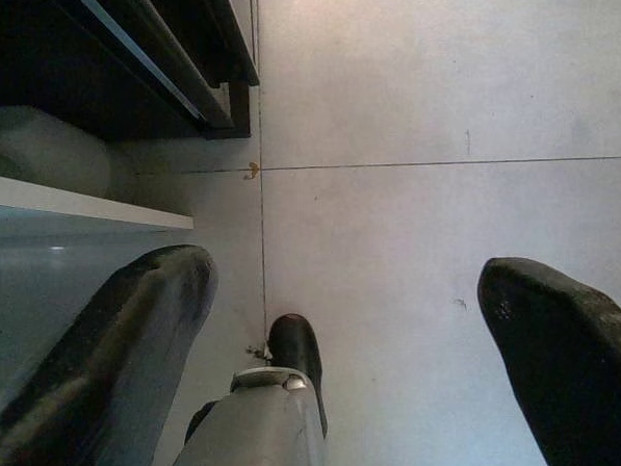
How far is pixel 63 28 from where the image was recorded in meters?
0.280

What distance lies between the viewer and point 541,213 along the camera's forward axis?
62.2 centimetres

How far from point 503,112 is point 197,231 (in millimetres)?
493

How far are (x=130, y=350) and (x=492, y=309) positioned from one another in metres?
0.076

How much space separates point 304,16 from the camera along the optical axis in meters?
0.636

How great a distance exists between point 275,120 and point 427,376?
44.6cm

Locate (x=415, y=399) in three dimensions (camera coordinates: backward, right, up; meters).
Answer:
(-0.626, 0.157, -0.249)

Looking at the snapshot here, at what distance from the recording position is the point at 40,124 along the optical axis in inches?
17.76

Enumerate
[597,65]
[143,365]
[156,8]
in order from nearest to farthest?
1. [143,365]
2. [156,8]
3. [597,65]

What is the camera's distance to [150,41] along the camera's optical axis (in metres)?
0.299

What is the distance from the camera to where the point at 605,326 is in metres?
0.066

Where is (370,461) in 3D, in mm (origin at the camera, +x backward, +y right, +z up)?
(-628, 90, -341)

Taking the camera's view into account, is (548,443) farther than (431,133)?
No

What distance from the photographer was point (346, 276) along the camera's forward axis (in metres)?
0.633

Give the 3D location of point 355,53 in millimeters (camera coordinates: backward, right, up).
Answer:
(-632, 67, 270)

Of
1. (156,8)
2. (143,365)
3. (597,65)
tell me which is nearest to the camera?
(143,365)

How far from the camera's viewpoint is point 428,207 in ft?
2.064

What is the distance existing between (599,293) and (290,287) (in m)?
0.576

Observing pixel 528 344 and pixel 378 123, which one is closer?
pixel 528 344

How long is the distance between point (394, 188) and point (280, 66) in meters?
0.254

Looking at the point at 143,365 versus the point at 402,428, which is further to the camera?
the point at 402,428

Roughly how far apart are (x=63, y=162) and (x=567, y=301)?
541 millimetres

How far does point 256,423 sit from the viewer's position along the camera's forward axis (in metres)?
0.242
